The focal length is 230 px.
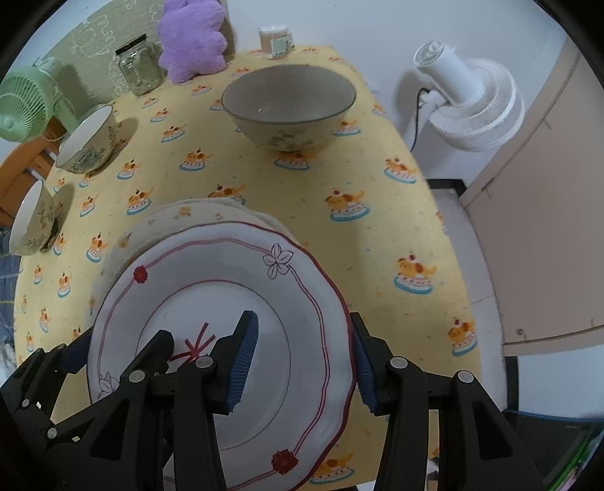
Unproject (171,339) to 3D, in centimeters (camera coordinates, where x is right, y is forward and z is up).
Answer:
(-8.5, 13.0, -5.3)

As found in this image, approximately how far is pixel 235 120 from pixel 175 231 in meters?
0.106

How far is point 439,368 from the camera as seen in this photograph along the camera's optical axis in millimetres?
157

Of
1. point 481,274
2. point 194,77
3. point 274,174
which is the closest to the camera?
point 274,174

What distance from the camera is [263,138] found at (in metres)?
0.181

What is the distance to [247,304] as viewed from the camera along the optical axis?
142mm

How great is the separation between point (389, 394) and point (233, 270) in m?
0.115

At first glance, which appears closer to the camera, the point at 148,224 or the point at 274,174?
the point at 148,224

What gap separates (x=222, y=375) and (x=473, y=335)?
0.213 metres

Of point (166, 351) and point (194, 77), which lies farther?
point (194, 77)

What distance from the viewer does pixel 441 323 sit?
0.170 metres

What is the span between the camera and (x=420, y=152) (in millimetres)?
811

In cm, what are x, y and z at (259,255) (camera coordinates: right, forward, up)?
(-2.5, 13.9, 0.2)

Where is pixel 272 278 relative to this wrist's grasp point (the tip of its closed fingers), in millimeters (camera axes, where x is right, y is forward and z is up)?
(-17, 6, 25)

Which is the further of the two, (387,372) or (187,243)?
(187,243)

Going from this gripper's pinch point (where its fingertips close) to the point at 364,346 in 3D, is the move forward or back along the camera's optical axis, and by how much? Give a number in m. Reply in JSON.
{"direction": "back", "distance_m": 0.042}

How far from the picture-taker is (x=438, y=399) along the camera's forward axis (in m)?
0.062

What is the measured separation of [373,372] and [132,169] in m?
0.341

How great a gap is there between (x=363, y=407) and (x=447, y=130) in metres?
0.561

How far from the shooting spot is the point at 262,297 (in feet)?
0.460

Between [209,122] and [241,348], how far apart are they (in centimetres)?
29.3

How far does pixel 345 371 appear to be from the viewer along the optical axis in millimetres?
94

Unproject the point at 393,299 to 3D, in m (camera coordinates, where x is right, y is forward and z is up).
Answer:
(0.077, 0.179, -0.033)

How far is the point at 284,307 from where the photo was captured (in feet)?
0.427

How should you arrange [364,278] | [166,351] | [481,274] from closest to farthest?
1. [166,351]
2. [364,278]
3. [481,274]

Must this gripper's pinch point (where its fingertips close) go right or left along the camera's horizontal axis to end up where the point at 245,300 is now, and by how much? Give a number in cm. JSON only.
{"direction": "left", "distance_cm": 3.6}

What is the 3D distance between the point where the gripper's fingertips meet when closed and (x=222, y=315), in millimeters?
53
